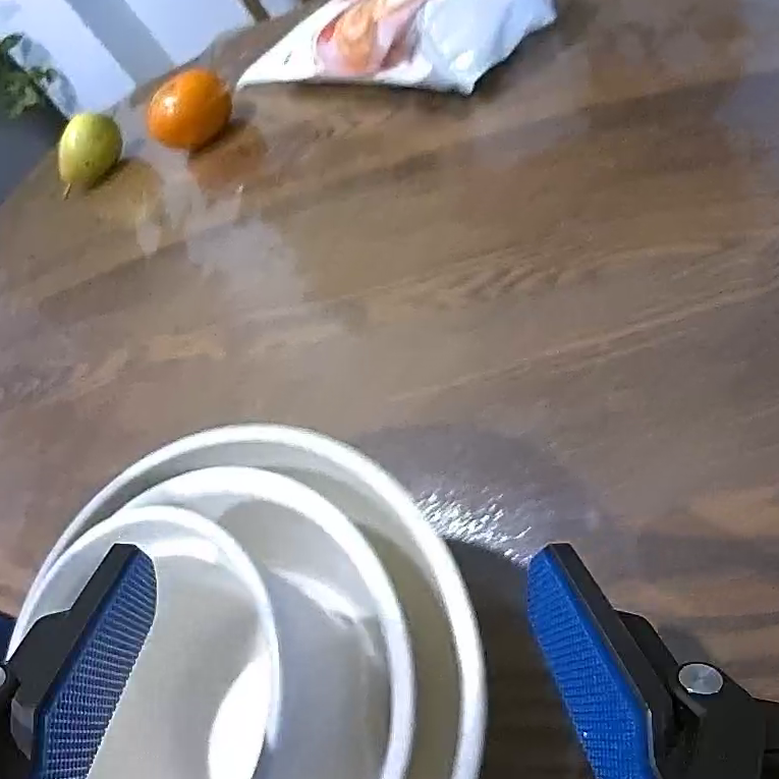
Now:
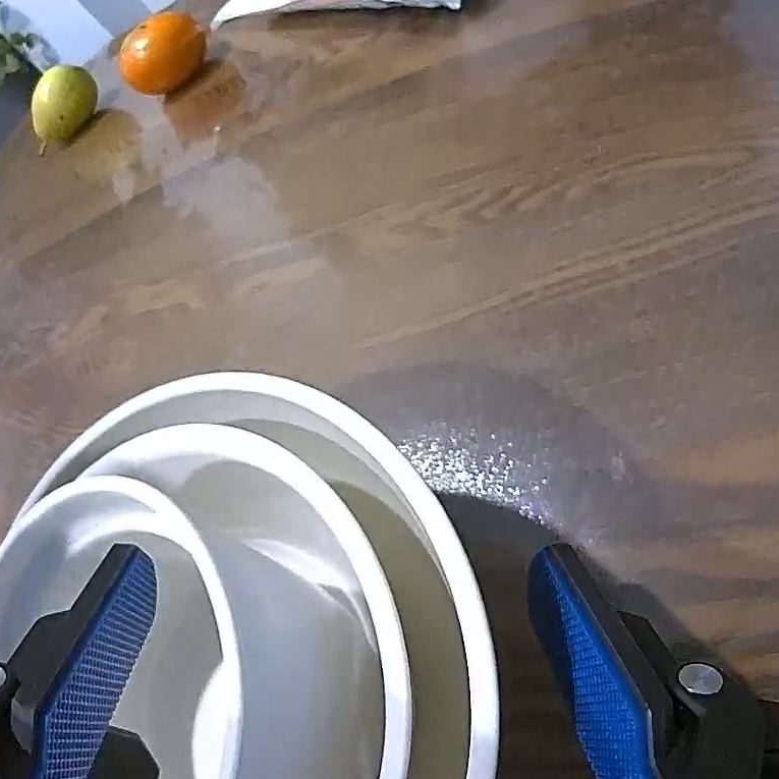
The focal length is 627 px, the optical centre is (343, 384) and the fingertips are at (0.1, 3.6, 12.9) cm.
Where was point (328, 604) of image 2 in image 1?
[340, 630]
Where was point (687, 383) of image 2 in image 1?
[655, 448]
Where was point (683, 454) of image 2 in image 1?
[649, 510]
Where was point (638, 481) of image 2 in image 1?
[609, 532]
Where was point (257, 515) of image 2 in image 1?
[281, 550]
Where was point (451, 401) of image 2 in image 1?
[449, 457]
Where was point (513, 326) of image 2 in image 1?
[506, 393]
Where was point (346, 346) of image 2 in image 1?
[356, 404]
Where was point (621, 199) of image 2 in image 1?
[607, 284]
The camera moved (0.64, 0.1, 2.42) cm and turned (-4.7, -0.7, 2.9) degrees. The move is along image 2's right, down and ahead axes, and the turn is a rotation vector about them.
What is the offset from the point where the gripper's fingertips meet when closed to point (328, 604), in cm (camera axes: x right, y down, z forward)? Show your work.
In image 1: (340, 630)
Lens distortion: too large to triangulate
Depth ≈ 11.5 cm
Right of the camera ≈ -0.3 cm
Down from the camera ≈ 4.2 cm
From the fingertips = (right, down, depth) - fingertips = (-0.3, 4.2, 11.5) - (0.1, 3.6, 12.9) = (-0.4, 0.6, -1.4) cm
Would closing now pinch that exact spot? yes
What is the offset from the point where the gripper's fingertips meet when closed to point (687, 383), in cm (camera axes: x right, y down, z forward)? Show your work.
In image 1: (655, 448)
Lens distortion: too large to triangulate
Depth ≈ 13.9 cm
Right of the camera ≈ 8.6 cm
Down from the camera ≈ 0.0 cm
From the fingertips = (right, down, depth) - fingertips = (8.6, 0.0, 13.9) - (0.1, 3.6, 12.9) = (8.5, -3.6, 1.0) cm
Would closing now pinch that exact spot? no
